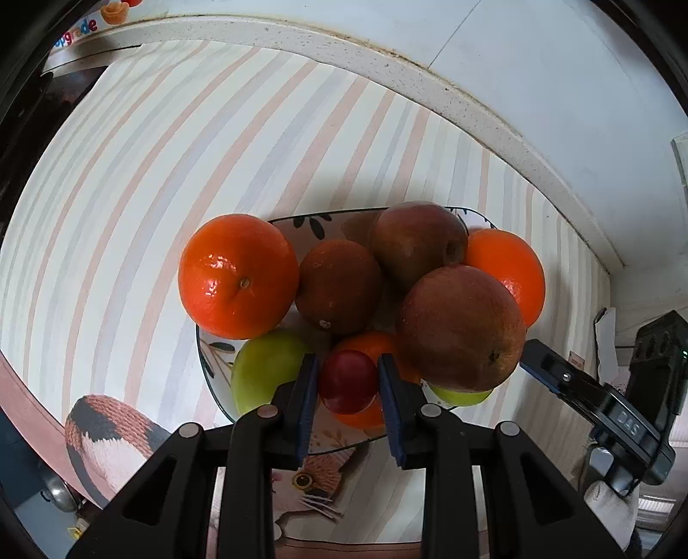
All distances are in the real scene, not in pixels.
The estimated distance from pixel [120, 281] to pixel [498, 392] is 36.2 centimeters.
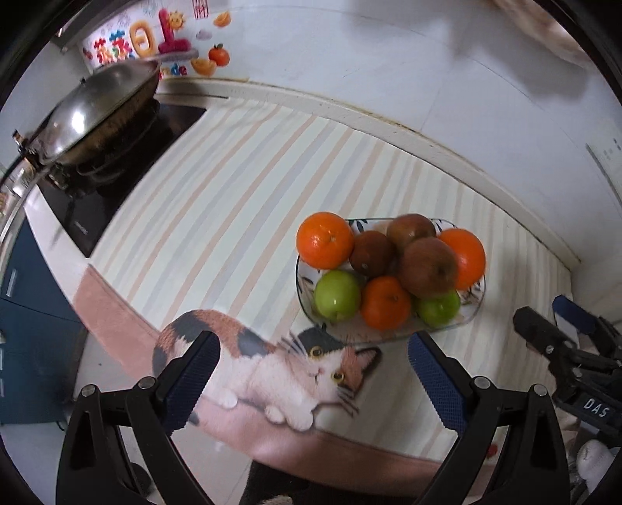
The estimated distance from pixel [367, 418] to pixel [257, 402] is 13.8 centimeters.
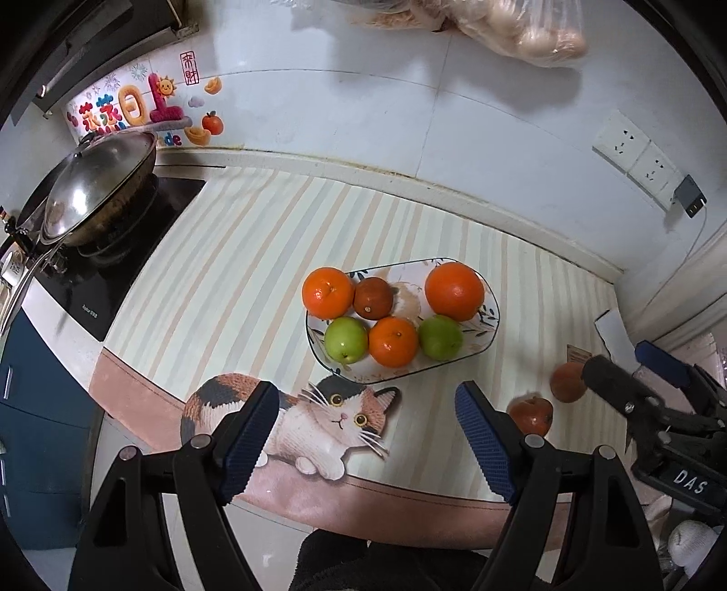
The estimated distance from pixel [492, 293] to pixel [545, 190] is 23.0 centimeters.
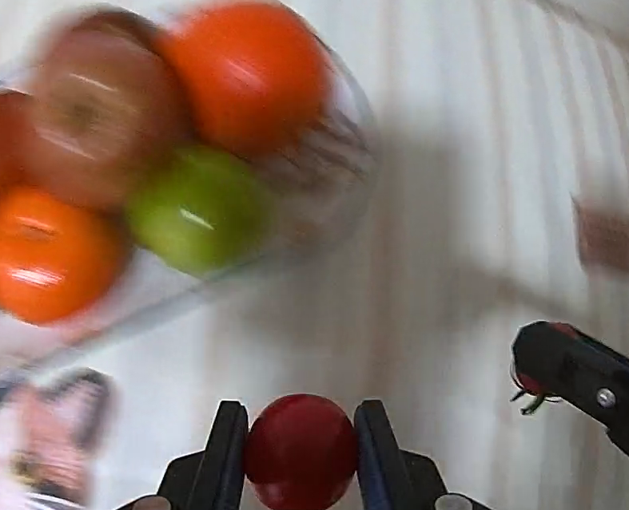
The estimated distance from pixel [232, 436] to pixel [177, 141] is 12.3 centimeters.
